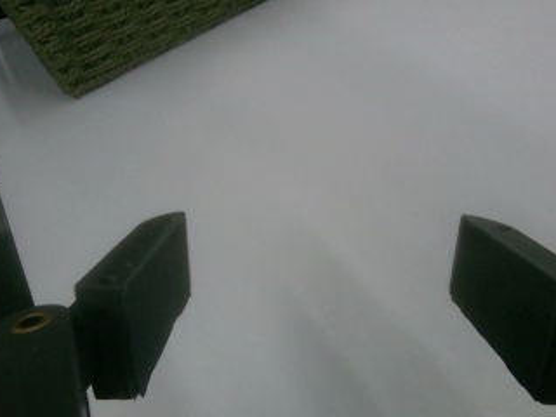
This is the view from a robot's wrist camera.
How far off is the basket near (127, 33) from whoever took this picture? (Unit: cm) 30.5 cm
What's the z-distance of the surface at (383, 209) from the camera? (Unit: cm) 21.2 cm
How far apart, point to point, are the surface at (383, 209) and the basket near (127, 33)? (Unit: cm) 24.7 cm
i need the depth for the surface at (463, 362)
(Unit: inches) 6.4 in
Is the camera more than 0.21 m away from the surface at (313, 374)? no
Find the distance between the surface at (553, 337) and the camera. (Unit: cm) 6.7 cm
